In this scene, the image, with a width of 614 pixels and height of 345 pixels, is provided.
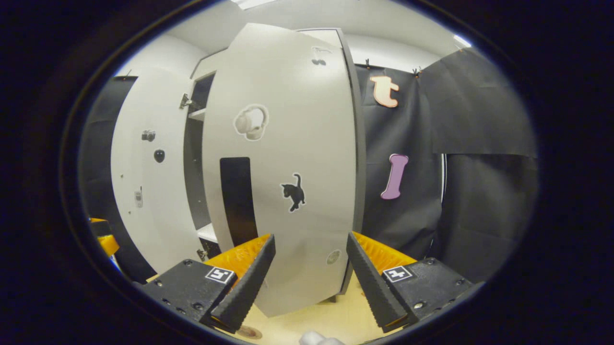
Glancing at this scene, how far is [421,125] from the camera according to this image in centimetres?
73.1

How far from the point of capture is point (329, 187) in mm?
267

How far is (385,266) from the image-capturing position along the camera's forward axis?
0.269 feet

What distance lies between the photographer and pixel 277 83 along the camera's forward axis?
0.665ft

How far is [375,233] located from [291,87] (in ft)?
3.229

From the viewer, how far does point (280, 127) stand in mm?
217

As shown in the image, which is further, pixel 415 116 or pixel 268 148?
pixel 415 116

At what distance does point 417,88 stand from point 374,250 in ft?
3.950

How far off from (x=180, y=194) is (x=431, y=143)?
127.1cm

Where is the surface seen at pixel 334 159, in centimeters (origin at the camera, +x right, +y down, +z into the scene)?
(4.7, -3.3, 26.6)

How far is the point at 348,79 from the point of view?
26.2 centimetres

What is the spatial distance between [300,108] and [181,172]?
40.4 centimetres

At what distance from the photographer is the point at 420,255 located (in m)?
0.787

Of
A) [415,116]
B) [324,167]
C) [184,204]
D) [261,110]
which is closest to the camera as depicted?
[261,110]

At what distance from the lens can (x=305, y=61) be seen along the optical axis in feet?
0.709

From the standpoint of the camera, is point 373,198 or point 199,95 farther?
point 373,198

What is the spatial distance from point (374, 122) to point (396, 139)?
17.3 cm

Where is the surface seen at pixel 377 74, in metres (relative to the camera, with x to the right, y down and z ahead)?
(0.465, -0.776, 0.730)

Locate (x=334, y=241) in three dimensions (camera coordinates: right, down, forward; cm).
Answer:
(5.4, 15.3, 29.0)

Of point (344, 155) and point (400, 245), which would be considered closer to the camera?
point (344, 155)

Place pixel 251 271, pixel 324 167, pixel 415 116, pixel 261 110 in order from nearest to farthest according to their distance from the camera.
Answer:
pixel 251 271, pixel 261 110, pixel 324 167, pixel 415 116

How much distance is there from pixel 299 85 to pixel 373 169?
0.719m

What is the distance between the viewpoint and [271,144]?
0.215 meters
